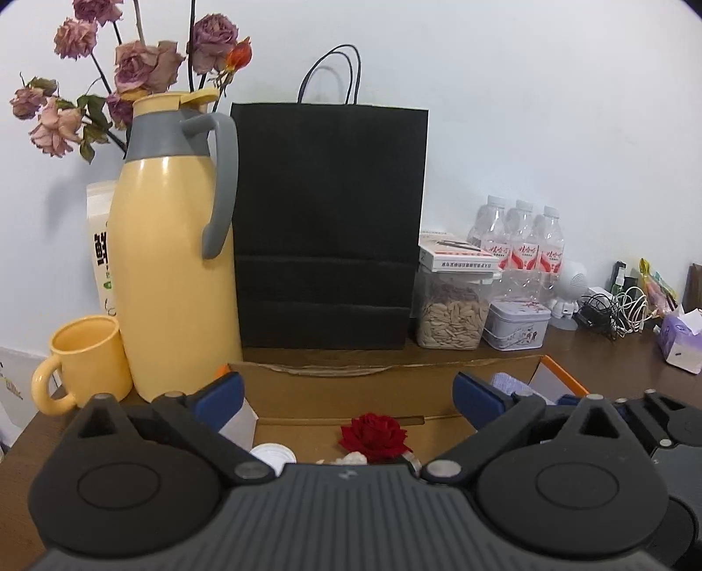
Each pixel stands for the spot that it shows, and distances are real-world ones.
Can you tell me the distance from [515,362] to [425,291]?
164mm

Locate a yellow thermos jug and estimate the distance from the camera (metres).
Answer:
(171, 263), 0.258 metres

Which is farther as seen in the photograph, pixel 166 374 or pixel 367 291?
pixel 367 291

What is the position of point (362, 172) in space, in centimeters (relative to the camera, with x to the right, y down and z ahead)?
(1.7, -14.9, 38.7)

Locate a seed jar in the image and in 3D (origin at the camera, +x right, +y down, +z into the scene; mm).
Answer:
(454, 307), at (147, 20, 440)

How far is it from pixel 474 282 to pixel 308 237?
22.5 cm

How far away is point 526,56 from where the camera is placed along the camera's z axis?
1.405ft

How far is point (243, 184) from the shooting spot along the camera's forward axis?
1.259 ft

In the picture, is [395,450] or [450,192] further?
[450,192]

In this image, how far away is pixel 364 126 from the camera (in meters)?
0.369

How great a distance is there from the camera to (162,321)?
0.882ft

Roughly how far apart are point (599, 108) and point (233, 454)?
0.817m

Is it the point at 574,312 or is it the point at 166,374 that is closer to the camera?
the point at 166,374

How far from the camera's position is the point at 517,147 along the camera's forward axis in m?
0.494

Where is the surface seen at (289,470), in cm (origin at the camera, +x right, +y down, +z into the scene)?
(-1.2, 3.6, 5.9)

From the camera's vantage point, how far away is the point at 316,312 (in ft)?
1.441

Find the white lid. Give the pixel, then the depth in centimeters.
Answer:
(273, 455), 24.3 centimeters

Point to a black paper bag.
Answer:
[329, 224]

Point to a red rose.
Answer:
[373,435]

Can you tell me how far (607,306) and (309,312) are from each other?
1.993 feet

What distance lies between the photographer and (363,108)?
14.24 inches

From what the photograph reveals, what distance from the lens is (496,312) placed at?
46.7cm

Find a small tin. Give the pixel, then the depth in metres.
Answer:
[518, 323], 0.452 metres
